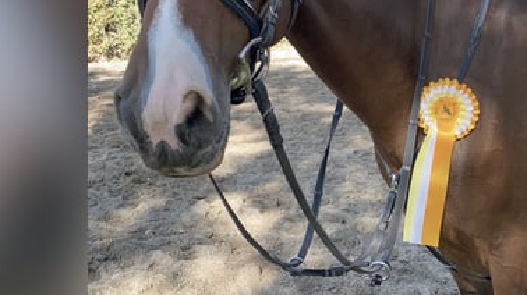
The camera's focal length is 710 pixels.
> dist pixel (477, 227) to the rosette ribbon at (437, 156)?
approx. 0.16 m
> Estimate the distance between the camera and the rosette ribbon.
approx. 1.23 m
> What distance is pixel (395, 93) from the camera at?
approx. 1.31 m
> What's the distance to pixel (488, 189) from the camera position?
approx. 1.25 m
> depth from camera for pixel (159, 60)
approx. 0.95 m
